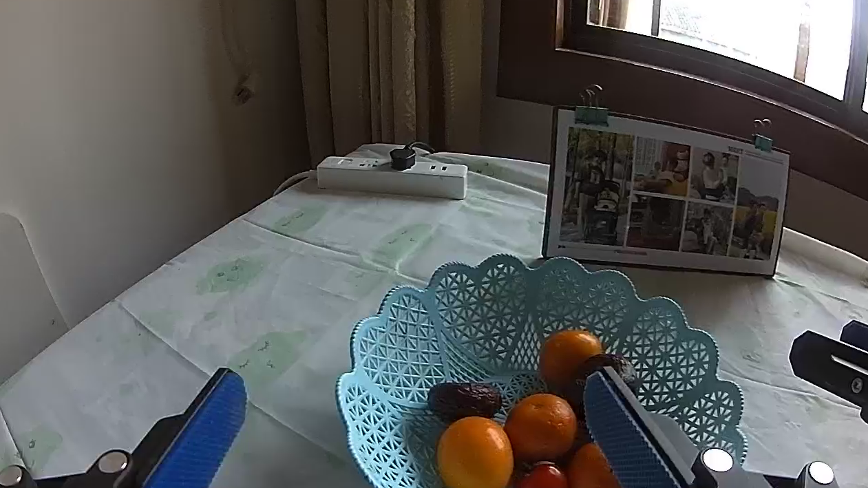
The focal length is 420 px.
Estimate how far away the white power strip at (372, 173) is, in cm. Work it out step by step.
Actual size ≈ 18.9 cm
Opposite edges: (317, 169), (466, 180)
Size in pixels = √((466 - 317)² + (180 - 169)²) = 149 px
Distance from the camera = focal length · actual size / size in pixels = 420 · 18.9 / 149 = 53.3 cm
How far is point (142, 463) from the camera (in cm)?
6.4
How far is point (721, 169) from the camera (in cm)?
34.1
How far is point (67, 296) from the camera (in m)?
0.504
